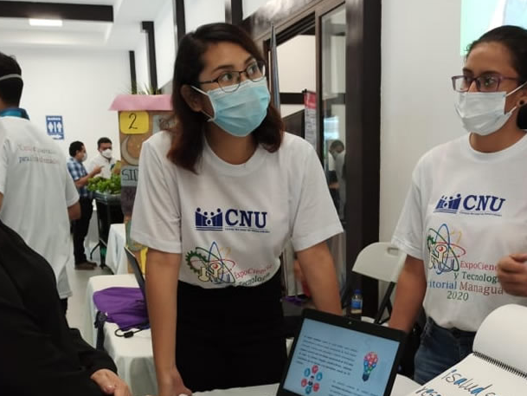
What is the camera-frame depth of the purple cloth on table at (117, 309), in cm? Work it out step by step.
Edges: (93, 304), (146, 305)
Real size across the line of sight ≈ 23.9 cm
Size in the image = √((146 − 93)² + (305 − 304)²) = 53 px
Focal length ≈ 570 px
Distance from the camera = focal length × real size ÷ size in the image = 570 × 23.9 ÷ 53 = 257.0 cm
